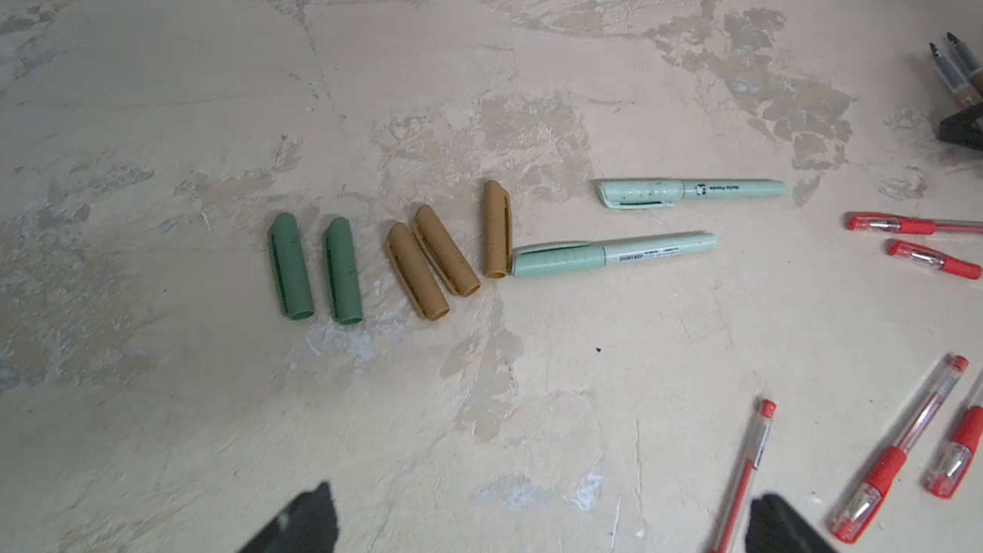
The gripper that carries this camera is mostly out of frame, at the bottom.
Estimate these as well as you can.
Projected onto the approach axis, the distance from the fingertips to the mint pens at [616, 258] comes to 21.5 cm.
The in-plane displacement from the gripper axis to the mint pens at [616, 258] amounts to 5.1 cm to the right and 6.7 cm down.
